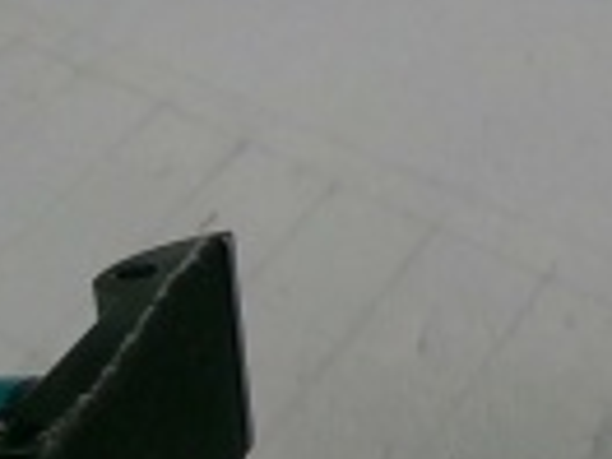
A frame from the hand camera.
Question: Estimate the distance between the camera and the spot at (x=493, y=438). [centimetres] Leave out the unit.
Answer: 13.1

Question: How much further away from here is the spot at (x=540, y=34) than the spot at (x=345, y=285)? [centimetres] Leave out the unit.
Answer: 2.5

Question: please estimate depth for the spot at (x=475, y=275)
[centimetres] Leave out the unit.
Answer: 14.8

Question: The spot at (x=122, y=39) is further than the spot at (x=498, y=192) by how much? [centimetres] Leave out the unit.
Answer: 4.4

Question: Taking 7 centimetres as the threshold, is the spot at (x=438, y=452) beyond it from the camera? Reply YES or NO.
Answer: YES

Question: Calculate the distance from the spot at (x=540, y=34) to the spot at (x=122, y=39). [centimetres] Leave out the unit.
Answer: 7.9

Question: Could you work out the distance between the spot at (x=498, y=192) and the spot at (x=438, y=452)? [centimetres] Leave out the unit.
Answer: 4.6

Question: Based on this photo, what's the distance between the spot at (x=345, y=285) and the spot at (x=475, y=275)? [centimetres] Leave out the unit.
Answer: 2.0

